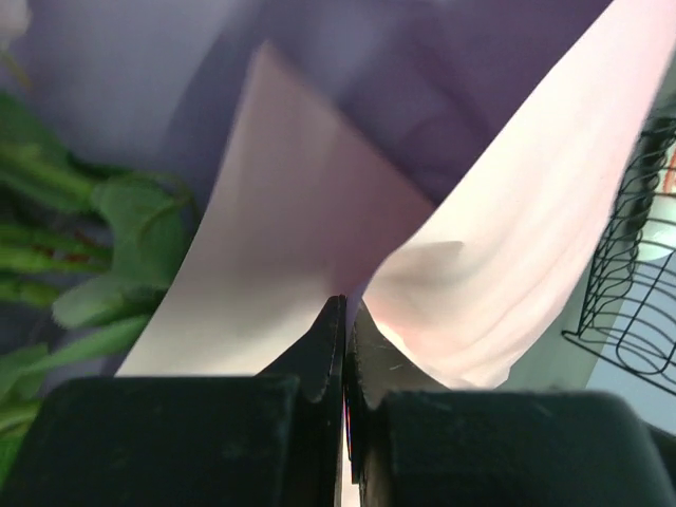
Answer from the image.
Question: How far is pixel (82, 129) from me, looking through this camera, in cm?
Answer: Approximately 13.0 centimetres.

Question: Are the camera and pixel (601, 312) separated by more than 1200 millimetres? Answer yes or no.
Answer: No.

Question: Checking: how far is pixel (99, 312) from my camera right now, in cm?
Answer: Approximately 11.0 centimetres.

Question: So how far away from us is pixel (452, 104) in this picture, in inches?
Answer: It's 7.9 inches away.

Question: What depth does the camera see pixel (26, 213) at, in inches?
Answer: Roughly 4.2 inches.

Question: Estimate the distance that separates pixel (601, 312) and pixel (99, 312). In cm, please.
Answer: Straight line: 69.4 centimetres.

